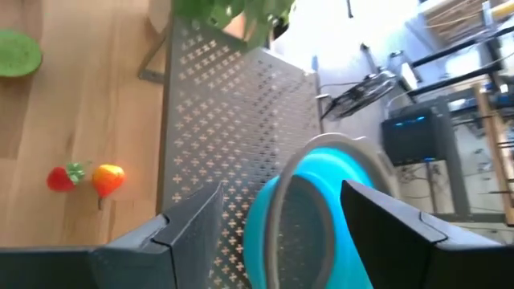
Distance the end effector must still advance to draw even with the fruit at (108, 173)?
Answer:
approx. 0.158 meters
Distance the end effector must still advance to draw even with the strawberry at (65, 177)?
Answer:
approx. 0.141 meters
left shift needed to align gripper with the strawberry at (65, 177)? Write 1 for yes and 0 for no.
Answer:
1
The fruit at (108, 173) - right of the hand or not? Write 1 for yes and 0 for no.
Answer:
0
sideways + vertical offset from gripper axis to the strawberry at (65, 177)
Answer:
0.216 meters to the left, then 0.069 meters down
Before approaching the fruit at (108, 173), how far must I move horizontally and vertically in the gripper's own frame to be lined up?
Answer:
0.181 meters to the left, then 0.074 meters down
